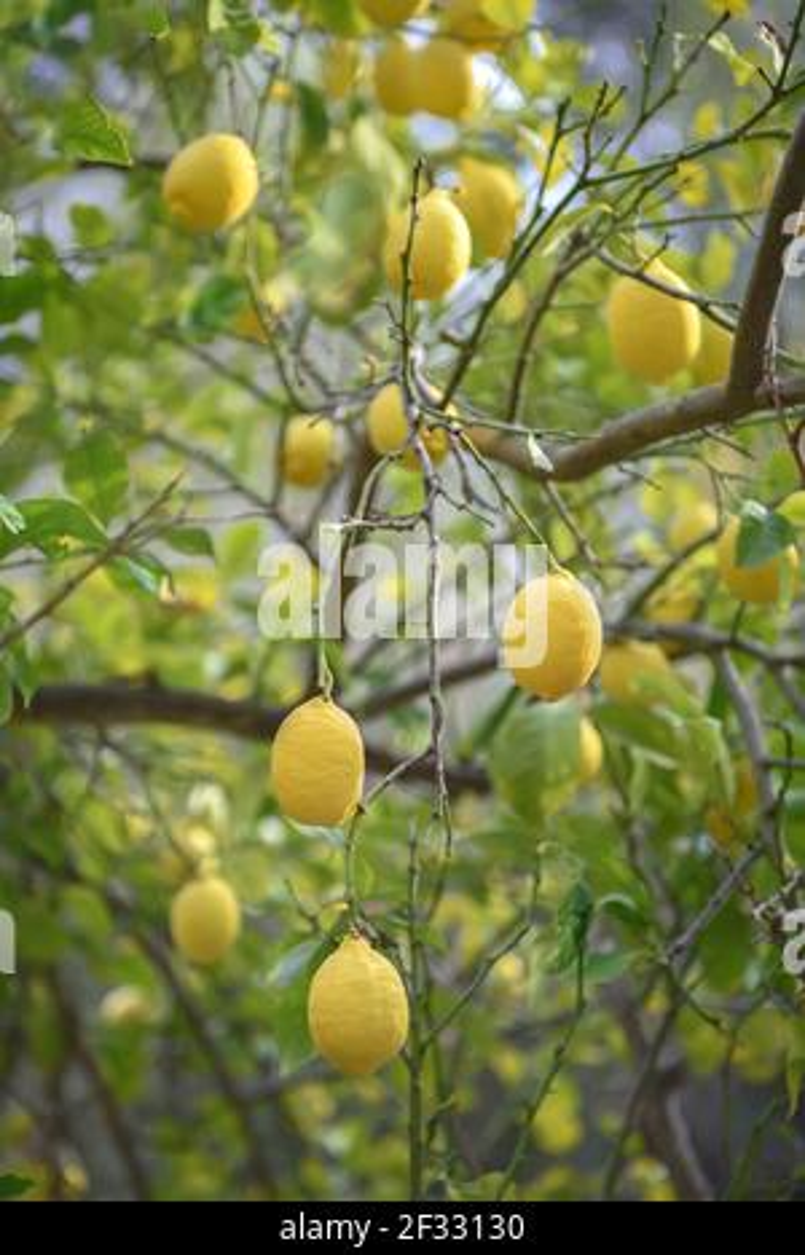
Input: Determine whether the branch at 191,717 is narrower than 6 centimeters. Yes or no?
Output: yes
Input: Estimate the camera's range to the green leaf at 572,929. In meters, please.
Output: 1.443 meters
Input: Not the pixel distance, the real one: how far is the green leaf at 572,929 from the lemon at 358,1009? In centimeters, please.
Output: 20.0 centimeters
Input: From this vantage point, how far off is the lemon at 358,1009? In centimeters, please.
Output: 128.7 centimeters
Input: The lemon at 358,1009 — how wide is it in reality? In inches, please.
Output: 2.0 inches
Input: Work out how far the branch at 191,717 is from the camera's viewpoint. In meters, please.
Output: 1.936 meters
